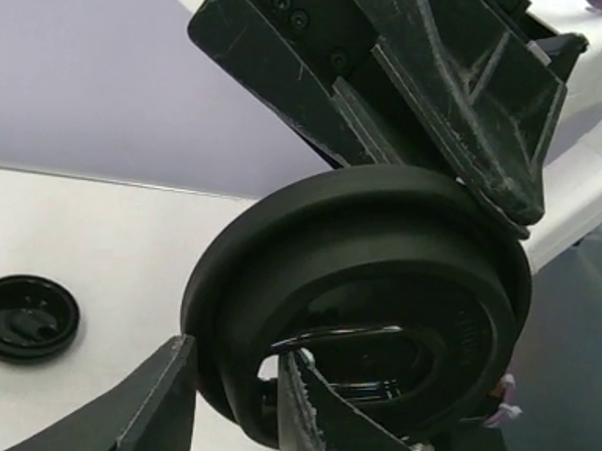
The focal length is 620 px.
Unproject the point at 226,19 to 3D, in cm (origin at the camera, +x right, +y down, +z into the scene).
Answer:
(-2.4, -6.5, 20.0)

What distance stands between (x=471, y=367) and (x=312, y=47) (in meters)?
0.105

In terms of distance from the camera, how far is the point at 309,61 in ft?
0.629

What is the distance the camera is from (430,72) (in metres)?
0.158

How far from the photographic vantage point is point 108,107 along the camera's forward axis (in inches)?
29.03

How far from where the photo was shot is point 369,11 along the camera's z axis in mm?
173

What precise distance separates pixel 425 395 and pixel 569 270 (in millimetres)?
685

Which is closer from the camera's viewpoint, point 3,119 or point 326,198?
point 326,198

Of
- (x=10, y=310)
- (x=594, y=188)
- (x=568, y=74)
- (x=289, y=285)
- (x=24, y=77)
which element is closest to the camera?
(x=289, y=285)

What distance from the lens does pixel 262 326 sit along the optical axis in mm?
130

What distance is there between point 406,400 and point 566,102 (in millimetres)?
252

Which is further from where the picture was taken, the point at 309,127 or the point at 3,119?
the point at 3,119

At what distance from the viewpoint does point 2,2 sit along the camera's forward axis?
65.6cm

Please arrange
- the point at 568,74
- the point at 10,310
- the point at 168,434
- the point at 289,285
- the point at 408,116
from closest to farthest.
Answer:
the point at 168,434 → the point at 289,285 → the point at 408,116 → the point at 568,74 → the point at 10,310

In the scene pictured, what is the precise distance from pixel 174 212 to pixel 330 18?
21.60 inches

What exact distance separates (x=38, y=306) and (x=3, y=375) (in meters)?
0.070

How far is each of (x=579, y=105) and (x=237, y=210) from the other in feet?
1.467

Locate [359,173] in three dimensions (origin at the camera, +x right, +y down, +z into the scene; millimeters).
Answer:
(12, -11, 136)

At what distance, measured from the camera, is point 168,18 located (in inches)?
26.54

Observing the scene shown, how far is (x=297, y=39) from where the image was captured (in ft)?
0.641

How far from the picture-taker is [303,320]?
0.137 metres

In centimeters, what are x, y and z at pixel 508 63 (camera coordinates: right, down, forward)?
(6.2, -4.8, 19.4)

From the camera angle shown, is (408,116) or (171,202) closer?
(408,116)
